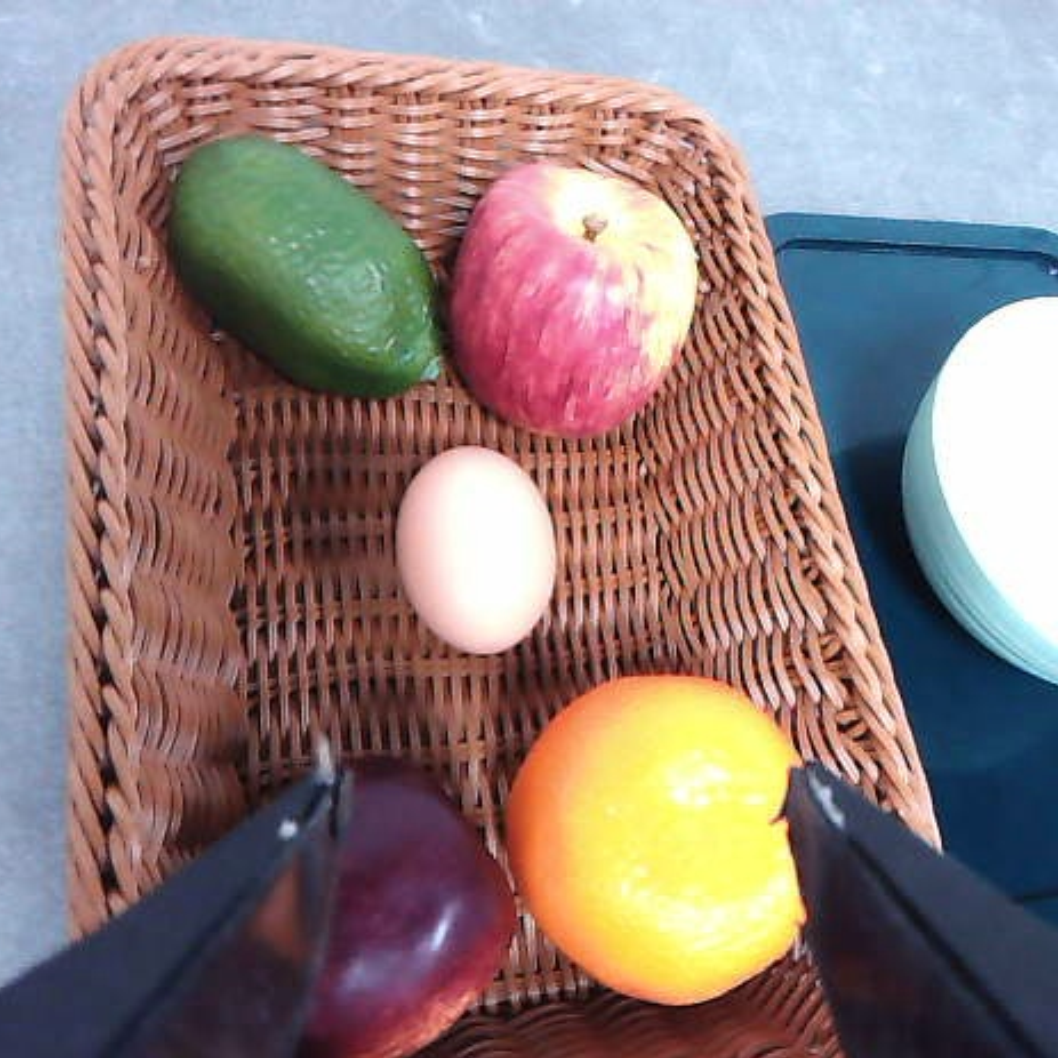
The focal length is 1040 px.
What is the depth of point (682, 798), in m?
0.241
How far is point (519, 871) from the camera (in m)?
0.251
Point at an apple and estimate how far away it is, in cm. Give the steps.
Pixel: (576, 263)
Edges: (528, 425), (610, 180)
Span in pixels = √((610 − 528)² + (425 − 180)²) = 258 px
Actual span ≈ 7.4 cm
Distance = focal length × actual span / span in pixels = 1040 × 7.4 / 258 = 29.8 cm
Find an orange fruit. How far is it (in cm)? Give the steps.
Pixel: (647, 828)
Edges: (649, 676), (659, 1001)
Span in pixels = √((659 − 649)² + (1001 − 676)²) = 325 px
Actual span ≈ 7.5 cm
Distance = focal length × actual span / span in pixels = 1040 × 7.5 / 325 = 24.0 cm
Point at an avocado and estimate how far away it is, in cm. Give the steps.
Pixel: (302, 268)
Edges: (252, 347), (365, 195)
Span in pixels = √((365 − 252)² + (347 − 195)²) = 189 px
Actual span ≈ 5.3 cm
Distance = focal length × actual span / span in pixels = 1040 × 5.3 / 189 = 29.2 cm
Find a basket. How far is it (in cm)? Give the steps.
Pixel: (241, 615)
Edges: (410, 57), (500, 852)
Span in pixels = √((500 − 410)² + (852 − 57)²) = 800 px
Actual span ≈ 23.2 cm
Distance = focal length × actual span / span in pixels = 1040 × 23.2 / 800 = 30.2 cm
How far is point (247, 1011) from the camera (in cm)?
9.5
